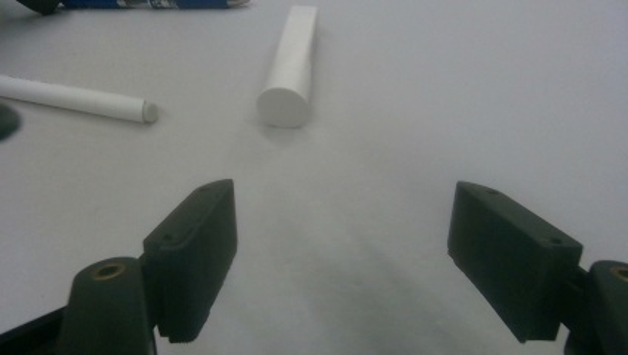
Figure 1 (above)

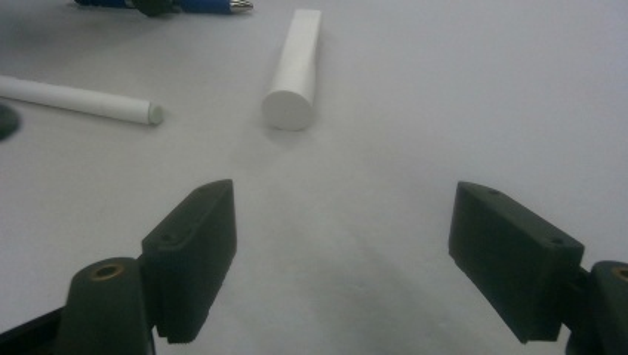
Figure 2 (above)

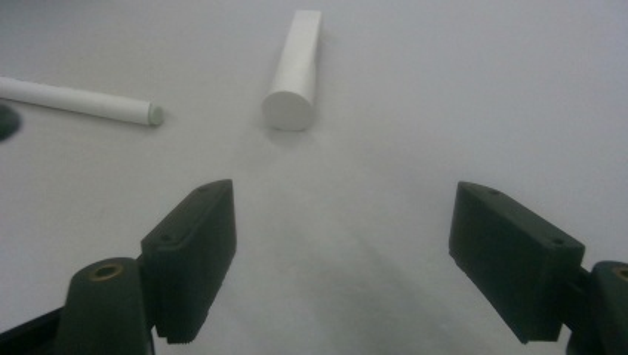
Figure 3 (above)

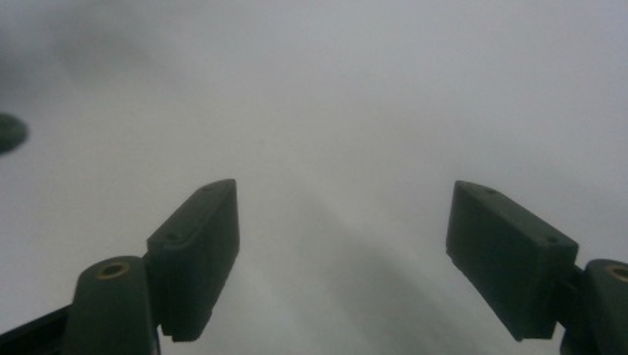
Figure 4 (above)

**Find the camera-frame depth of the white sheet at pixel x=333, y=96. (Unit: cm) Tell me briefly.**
That's 18.9 centimeters.

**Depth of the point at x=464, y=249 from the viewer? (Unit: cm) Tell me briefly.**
Approximately 9.0 centimeters.

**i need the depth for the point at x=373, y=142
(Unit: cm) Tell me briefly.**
I'd say 16.9 centimeters.

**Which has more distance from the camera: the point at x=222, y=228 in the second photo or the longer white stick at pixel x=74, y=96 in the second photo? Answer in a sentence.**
The longer white stick at pixel x=74, y=96 in the second photo is further.

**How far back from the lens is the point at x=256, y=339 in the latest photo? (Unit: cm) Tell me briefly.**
About 12.6 centimeters.

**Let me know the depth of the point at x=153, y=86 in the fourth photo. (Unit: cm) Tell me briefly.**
Looks like 21.2 centimeters.

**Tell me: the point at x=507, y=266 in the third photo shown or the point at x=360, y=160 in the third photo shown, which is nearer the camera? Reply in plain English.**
The point at x=507, y=266 in the third photo shown, I think.

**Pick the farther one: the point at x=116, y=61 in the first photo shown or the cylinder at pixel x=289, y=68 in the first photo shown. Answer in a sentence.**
The point at x=116, y=61 in the first photo shown is the more distant one.

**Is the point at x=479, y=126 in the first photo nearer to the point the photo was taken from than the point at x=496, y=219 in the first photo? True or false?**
false

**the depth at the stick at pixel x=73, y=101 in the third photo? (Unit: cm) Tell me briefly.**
17.9 centimeters from the camera.

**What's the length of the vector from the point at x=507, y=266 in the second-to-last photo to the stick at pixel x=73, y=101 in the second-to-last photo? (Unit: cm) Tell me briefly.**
About 21.7 centimeters, straight-line.

